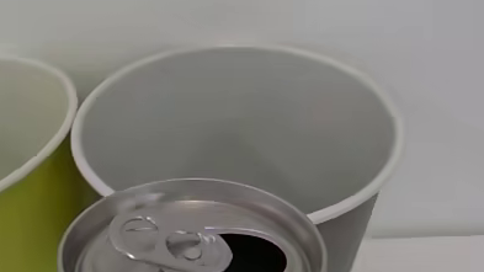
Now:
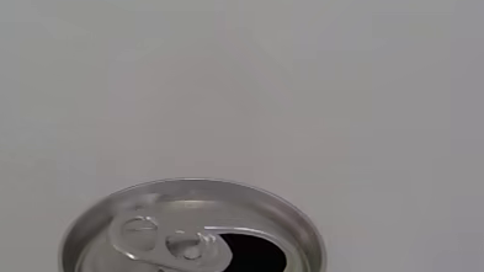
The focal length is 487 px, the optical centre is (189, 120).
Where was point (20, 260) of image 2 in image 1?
out of view
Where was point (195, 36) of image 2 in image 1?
out of view
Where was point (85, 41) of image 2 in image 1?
out of view
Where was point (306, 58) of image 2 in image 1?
out of view
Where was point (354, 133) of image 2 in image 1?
out of view
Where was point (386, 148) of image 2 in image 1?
out of view
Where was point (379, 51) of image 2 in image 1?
out of view
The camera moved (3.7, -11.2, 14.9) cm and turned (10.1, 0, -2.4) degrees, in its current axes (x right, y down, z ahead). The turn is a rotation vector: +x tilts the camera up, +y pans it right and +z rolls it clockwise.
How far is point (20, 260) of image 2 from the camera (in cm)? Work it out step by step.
Match in image 1: out of view, so can't triangulate
Estimated depth ≈ 23.9 cm
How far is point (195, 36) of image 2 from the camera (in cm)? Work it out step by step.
Match in image 1: out of view, so can't triangulate
Estimated depth ≈ 19.7 cm
